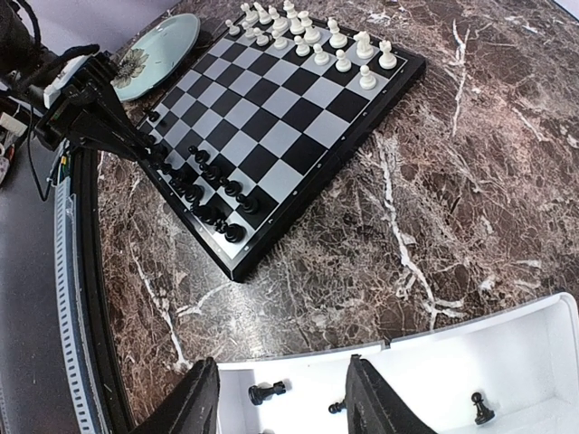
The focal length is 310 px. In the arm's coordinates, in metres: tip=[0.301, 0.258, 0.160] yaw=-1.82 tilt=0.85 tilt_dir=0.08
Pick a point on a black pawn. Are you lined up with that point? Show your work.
Black pawn: at (485, 413)
Spot straight below the gripper: (339, 349)
Gap right in the picture ≈ 0.104 m
Gap up in the picture ≈ -0.061 m
Picture right, in the arm's axes = (cos(yaw), sin(yaw)) = (cos(-1.82), sin(-1.82)) = (-0.247, -0.969)
Picture up, in the arm's axes = (-sin(yaw), cos(yaw)) = (0.969, -0.247)
Move = gap right * picture right + gap up * picture up = 0.104 * (-0.247, -0.969) + (-0.061) * (0.969, -0.247) = (-0.085, -0.086) m
Target = tip + move = (0.301, 0.258) + (-0.085, -0.086) = (0.216, 0.172) m
Length of the move = sqrt((-0.085)^2 + (-0.086)^2) = 0.121 m
Lined up (within 0.02 m)? 0.121 >= 0.02, so no
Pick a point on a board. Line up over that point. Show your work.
Board: at (278, 119)
Spot straight below the gripper: (339, 349)
Gap right in the picture ≈ -0.052 m
Gap up in the picture ≈ 0.210 m
Picture right, in the arm's axes = (cos(yaw), sin(yaw)) = (cos(-1.82), sin(-1.82)) = (-0.247, -0.969)
Picture up, in the arm's axes = (-sin(yaw), cos(yaw)) = (0.969, -0.247)
Move = gap right * picture right + gap up * picture up = -0.052 * (-0.247, -0.969) + 0.210 * (0.969, -0.247) = (0.216, -0.001) m
Target = tip + move = (0.301, 0.258) + (0.216, -0.001) = (0.517, 0.257) m
Length of the move = sqrt(0.216^2 + (-0.001)^2) = 0.216 m
Lined up before moving (within 0.02 m)? 0.216 >= 0.02, so no
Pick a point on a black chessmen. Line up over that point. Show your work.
Black chessmen: at (258, 393)
Spot straight below the gripper: (339, 349)
Gap right in the picture ≈ -0.070 m
Gap up in the picture ≈ -0.040 m
Picture right, in the arm's axes = (cos(yaw), sin(yaw)) = (cos(-1.82), sin(-1.82)) = (-0.247, -0.969)
Picture up, in the arm's axes = (-sin(yaw), cos(yaw)) = (0.969, -0.247)
Move = gap right * picture right + gap up * picture up = -0.070 * (-0.247, -0.969) + (-0.040) * (0.969, -0.247) = (-0.021, 0.078) m
Target = tip + move = (0.301, 0.258) + (-0.021, 0.078) = (0.280, 0.336) m
Length of the move = sqrt((-0.021)^2 + 0.078^2) = 0.081 m
Lined up before moving (within 0.02 m)? 0.081 >= 0.02, so no
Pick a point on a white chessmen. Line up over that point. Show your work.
White chessmen: at (338, 40)
Spot straight below the gripper: (339, 349)
Gap right in the picture ≈ 0.021 m
Gap up in the picture ≈ 0.297 m
Picture right, in the arm's axes = (cos(yaw), sin(yaw)) = (cos(-1.82), sin(-1.82)) = (-0.247, -0.969)
Picture up, in the arm's axes = (-sin(yaw), cos(yaw)) = (0.969, -0.247)
Move = gap right * picture right + gap up * picture up = 0.021 * (-0.247, -0.969) + 0.297 * (0.969, -0.247) = (0.283, -0.094) m
Target = tip + move = (0.301, 0.258) + (0.283, -0.094) = (0.584, 0.164) m
Length of the move = sqrt(0.283^2 + (-0.094)^2) = 0.298 m
Lined up before moving (within 0.02 m)? 0.298 >= 0.02, so no
